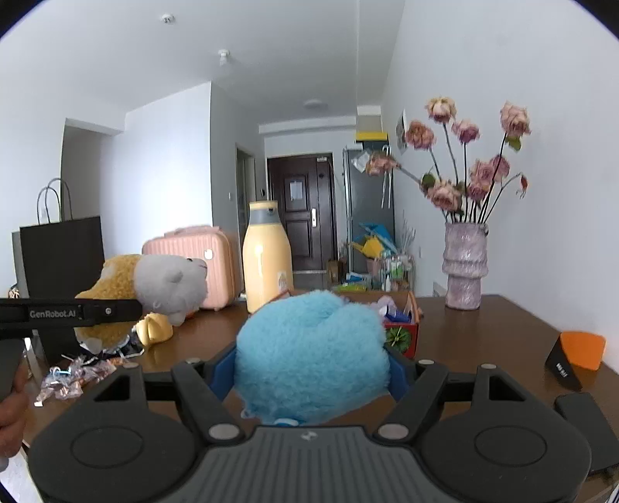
Query: Is the cream bottle-shaped flask at 267,255 or the brown wooden table at 484,333 the nearer one?
Result: The brown wooden table is the nearer one.
Query: the pink ribbed hard case at 220,274 further than 0.6 metres from cam
Result: yes
Query: How far into the scene is the surface at 147,218, counting from the camera?
Result: It's about 3.06 metres away.
Query: Camera-to-surface at 82,175 range?
Result: Maybe 3.06 metres.
Query: Check the photo: how much farther is the surface at 231,119 than the surface at 171,64?
Result: The gap is 1.30 metres.
Query: Distance of the round blue fluffy plush at 310,348 from the lens?
Result: Approximately 0.12 metres.
